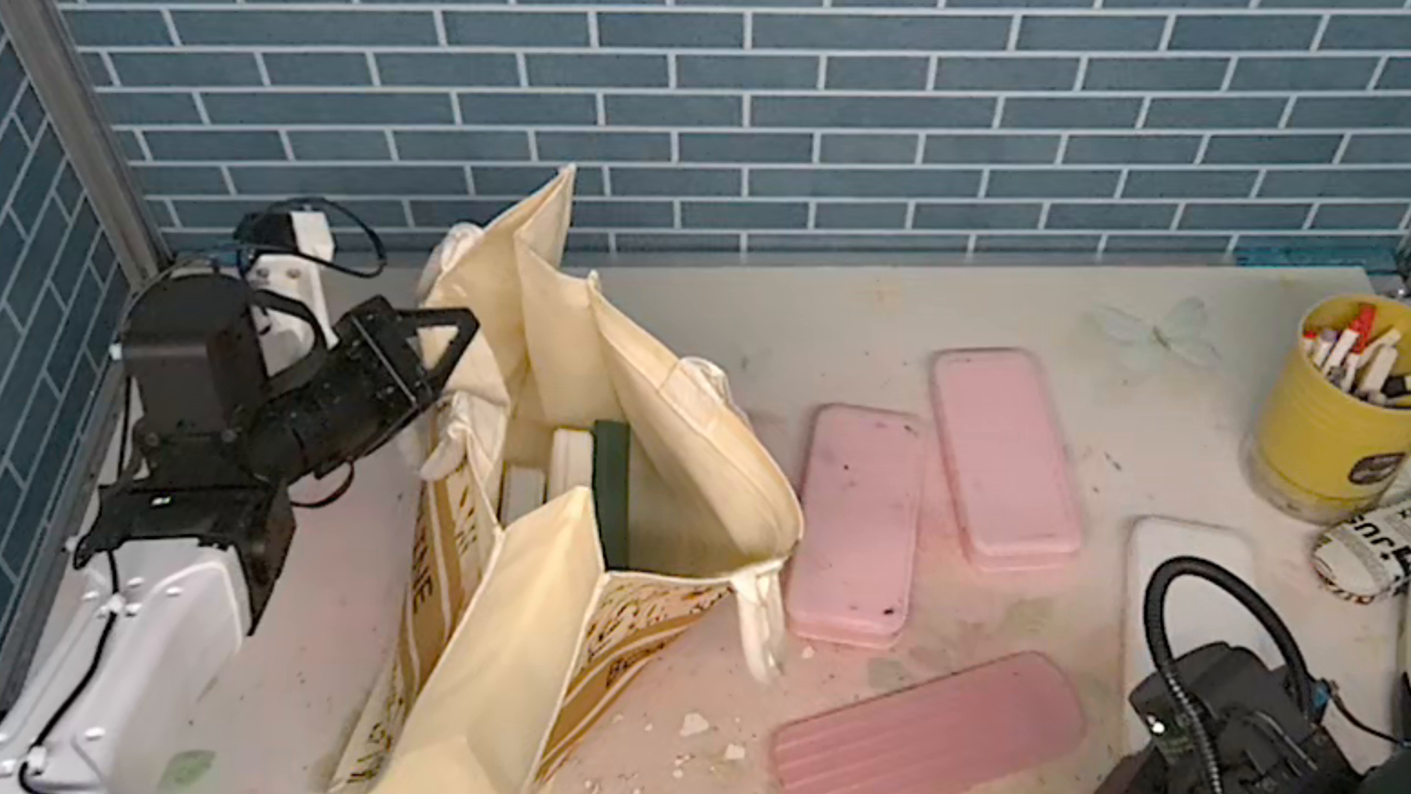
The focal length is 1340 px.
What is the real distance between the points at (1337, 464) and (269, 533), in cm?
74.8
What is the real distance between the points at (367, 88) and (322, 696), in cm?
50.1
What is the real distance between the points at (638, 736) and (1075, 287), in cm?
58.9
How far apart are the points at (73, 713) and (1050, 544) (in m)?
0.708
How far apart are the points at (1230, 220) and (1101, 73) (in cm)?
23.5
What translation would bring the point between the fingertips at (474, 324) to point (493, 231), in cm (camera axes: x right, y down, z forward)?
1.1, -5.8, 0.1
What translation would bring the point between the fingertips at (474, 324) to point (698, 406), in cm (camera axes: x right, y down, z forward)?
14.1, 5.1, -2.7
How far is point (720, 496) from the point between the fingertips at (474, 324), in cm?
18.8
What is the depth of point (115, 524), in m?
0.625
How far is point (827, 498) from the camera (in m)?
1.041
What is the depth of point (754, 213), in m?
1.229
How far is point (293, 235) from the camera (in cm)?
77.7
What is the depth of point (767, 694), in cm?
95.9
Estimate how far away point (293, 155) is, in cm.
118.4
